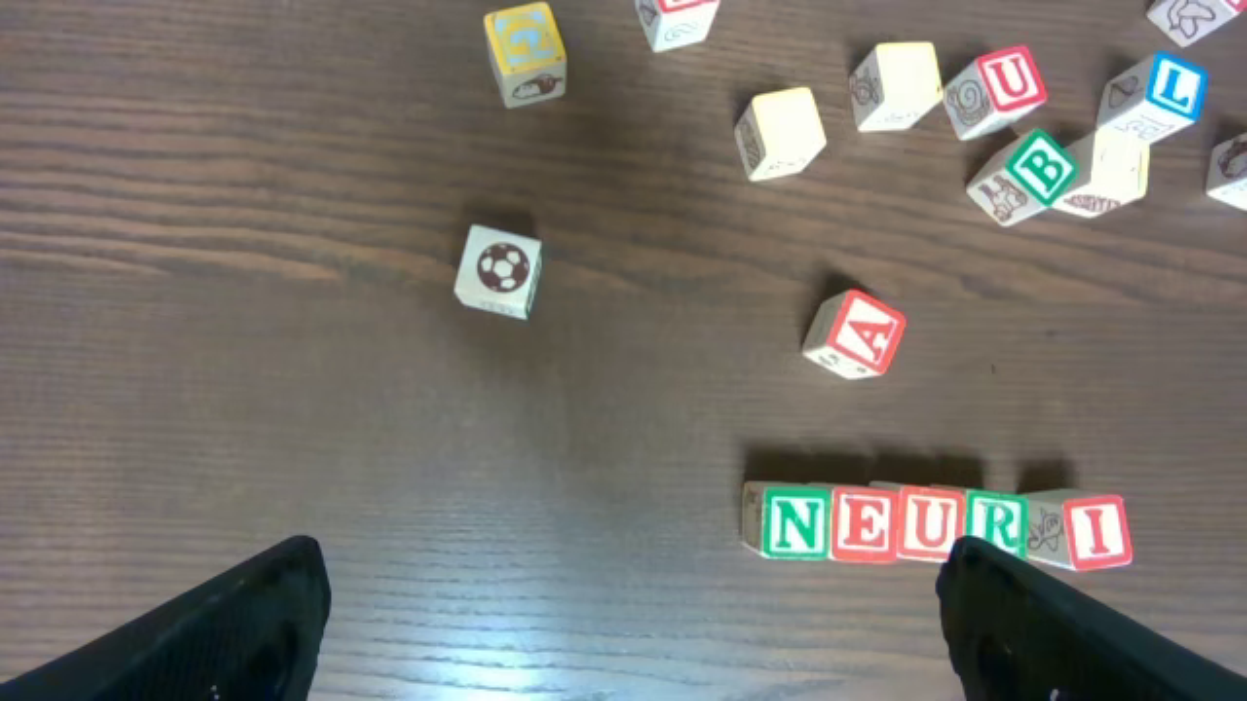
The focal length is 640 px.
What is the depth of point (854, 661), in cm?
29.1
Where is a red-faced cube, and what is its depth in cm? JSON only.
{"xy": [854, 333], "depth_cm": 27.8}
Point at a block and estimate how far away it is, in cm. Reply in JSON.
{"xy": [521, 30], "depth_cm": 27.7}
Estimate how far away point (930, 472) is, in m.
0.31
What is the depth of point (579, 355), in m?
0.29
